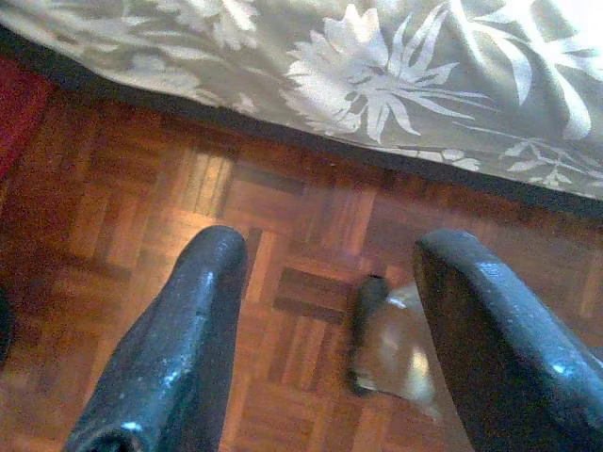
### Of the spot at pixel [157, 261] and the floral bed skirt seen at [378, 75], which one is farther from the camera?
The spot at pixel [157, 261]

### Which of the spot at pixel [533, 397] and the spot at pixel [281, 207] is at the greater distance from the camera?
The spot at pixel [281, 207]

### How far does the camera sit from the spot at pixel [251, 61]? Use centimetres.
About 37.3 centimetres

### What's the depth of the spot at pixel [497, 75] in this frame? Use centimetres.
About 30.1 centimetres

